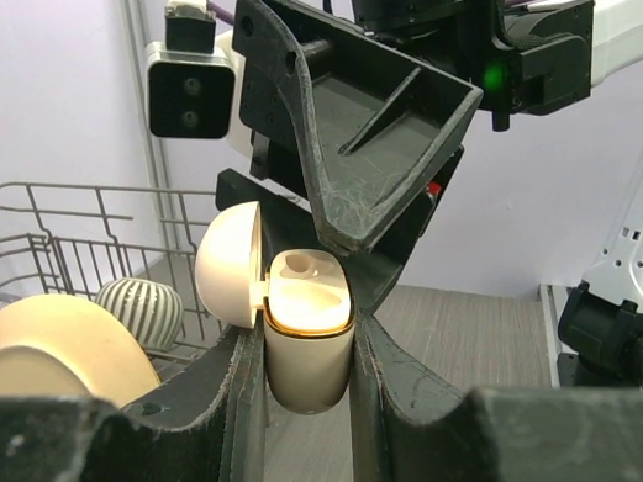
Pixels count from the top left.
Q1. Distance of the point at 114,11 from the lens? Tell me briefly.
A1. The point at 114,11 sits about 830 mm away.

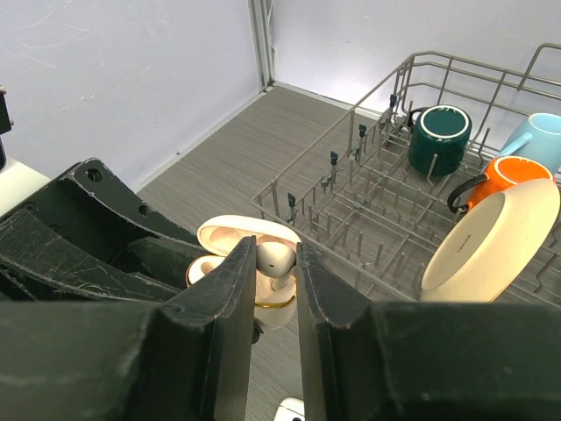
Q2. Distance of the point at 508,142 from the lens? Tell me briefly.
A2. The point at 508,142 sits about 514 mm away.

